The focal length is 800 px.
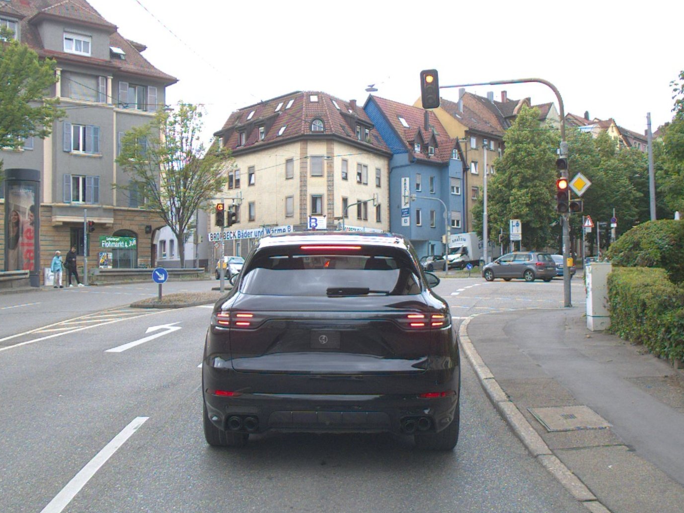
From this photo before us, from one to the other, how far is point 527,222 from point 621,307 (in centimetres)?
5454

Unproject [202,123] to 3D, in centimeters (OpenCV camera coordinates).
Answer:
(-881, -801, 5046)

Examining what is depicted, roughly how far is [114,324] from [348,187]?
56492mm

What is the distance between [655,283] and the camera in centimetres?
1033

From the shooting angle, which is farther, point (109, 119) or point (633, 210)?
point (633, 210)

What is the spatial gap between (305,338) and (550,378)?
4.21 metres

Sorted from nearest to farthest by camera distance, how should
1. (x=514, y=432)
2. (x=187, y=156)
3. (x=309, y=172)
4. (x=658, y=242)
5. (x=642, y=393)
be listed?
1. (x=514, y=432)
2. (x=642, y=393)
3. (x=658, y=242)
4. (x=187, y=156)
5. (x=309, y=172)

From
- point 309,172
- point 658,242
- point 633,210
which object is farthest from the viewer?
point 633,210

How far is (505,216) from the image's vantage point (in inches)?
2561

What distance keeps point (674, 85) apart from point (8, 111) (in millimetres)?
21654

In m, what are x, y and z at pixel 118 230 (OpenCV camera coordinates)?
(-15.49, -1.71, 55.32)

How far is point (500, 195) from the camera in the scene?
216ft

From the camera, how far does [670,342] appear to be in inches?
364

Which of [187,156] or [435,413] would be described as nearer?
[435,413]

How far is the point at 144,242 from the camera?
5661 centimetres

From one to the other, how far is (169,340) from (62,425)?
20.7 feet

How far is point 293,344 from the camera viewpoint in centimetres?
542

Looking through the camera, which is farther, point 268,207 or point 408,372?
point 268,207

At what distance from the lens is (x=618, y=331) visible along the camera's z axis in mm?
12522

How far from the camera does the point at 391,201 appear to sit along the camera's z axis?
7906cm

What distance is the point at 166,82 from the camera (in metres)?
57.5

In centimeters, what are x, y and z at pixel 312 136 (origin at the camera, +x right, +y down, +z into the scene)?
(-254, -982, 6879)

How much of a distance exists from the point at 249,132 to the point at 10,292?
48.3 meters
